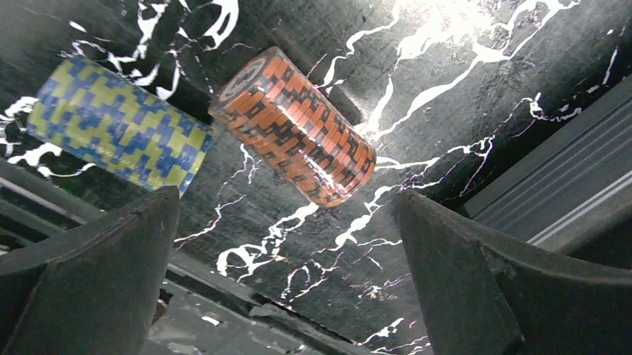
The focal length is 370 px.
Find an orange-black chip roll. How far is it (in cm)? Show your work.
Position in the image: (290, 126)
Opposite edges: (267, 160), (329, 102)
Apparent size = sqrt((329 - 267)**2 + (160 - 102)**2) = 85 px
Actual size ~ 3.6 cm
Distance from the camera = focal length * actual size / apparent size = 370 * 3.6 / 85 = 15.7 cm
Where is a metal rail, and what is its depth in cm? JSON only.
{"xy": [570, 193], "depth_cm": 15.9}
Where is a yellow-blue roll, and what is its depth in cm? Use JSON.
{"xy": [119, 122], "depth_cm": 14.7}
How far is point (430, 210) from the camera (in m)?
0.118
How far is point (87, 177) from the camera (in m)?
0.203
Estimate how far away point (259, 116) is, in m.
0.143
